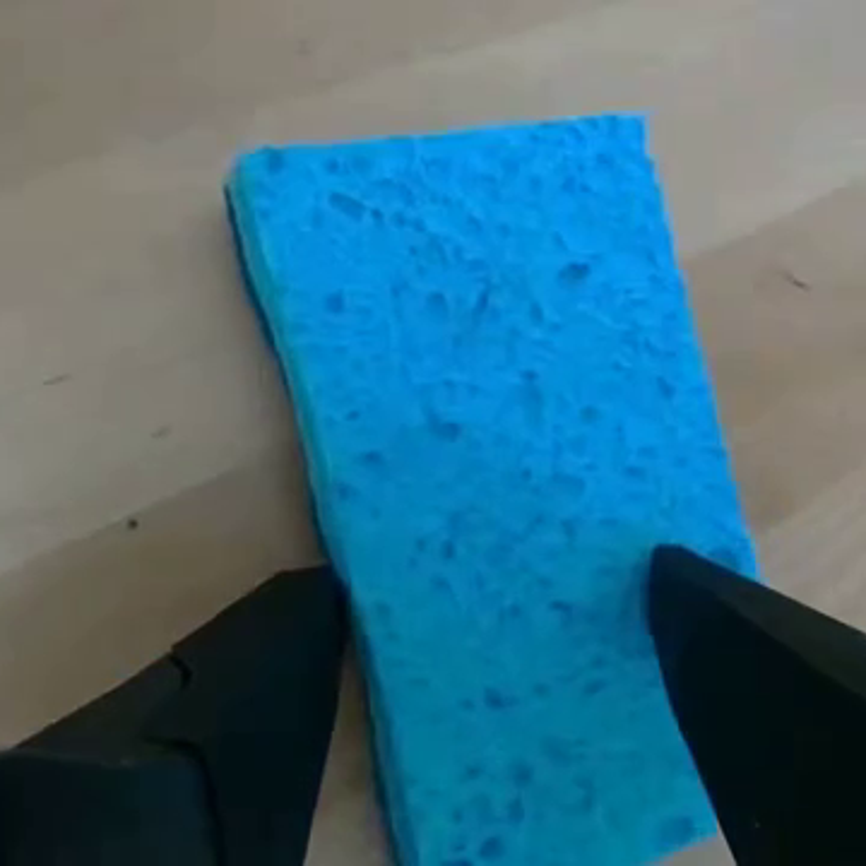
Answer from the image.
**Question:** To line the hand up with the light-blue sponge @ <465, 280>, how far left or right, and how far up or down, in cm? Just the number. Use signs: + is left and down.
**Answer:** [+0.4, -4.1]

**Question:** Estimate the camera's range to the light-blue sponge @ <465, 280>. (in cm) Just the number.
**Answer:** 9.7

